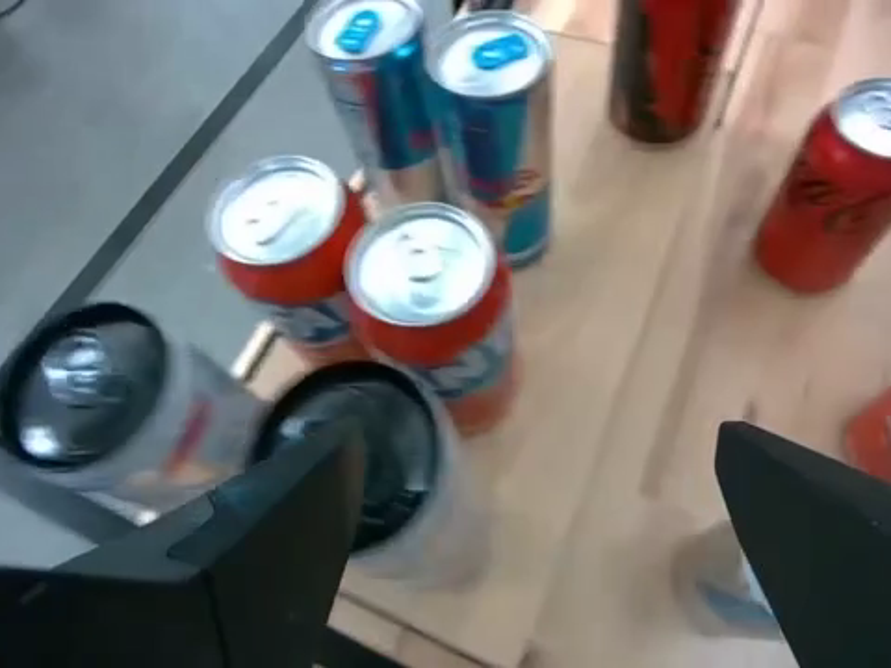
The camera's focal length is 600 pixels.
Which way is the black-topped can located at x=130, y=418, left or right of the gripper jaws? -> left
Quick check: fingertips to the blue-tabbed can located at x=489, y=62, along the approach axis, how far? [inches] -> around 6.9 inches
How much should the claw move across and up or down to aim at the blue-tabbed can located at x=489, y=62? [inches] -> 0.4 inches to the left, 3.1 inches up
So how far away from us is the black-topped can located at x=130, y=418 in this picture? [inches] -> around 6.8 inches
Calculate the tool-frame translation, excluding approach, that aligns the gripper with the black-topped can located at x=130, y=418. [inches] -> 4.4 inches to the left, 1.0 inches down
